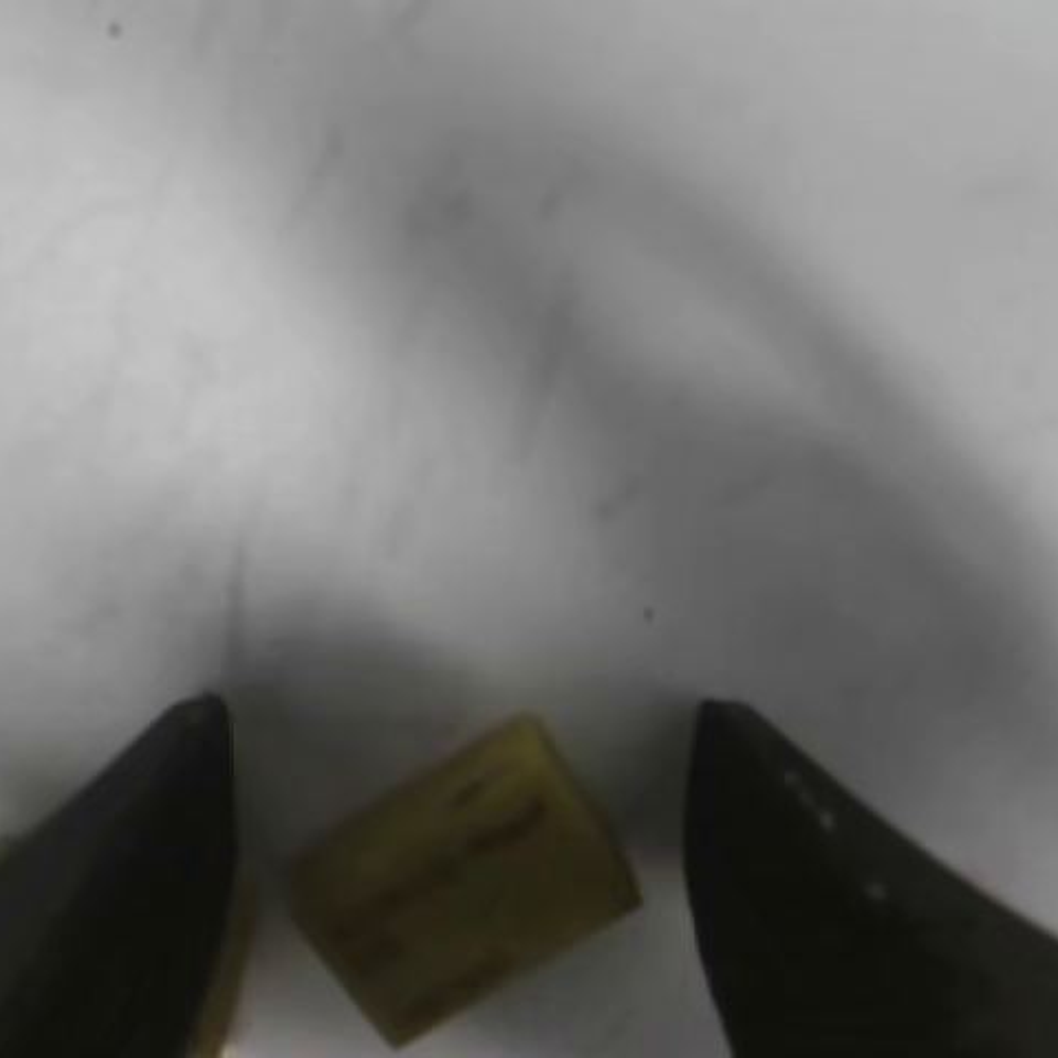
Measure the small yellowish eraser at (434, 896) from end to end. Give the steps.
Real span ≈ 3.4 cm
Edge pixels: (324, 962), (593, 801)
Span in pixels = √((593 - 324)² + (962 - 801)²) = 313 px
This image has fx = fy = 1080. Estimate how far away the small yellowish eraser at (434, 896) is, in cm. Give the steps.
Distance = focal length · real span / span in pixels = 1080 · 3.4 / 313 = 11.7 cm
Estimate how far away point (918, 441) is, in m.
0.115
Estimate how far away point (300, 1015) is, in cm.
12.9
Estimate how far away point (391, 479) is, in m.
0.115
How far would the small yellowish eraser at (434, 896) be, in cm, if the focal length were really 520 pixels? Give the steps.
Distance = focal length · real span / span in pixels = 520 · 3.4 / 313 = 5.6 cm
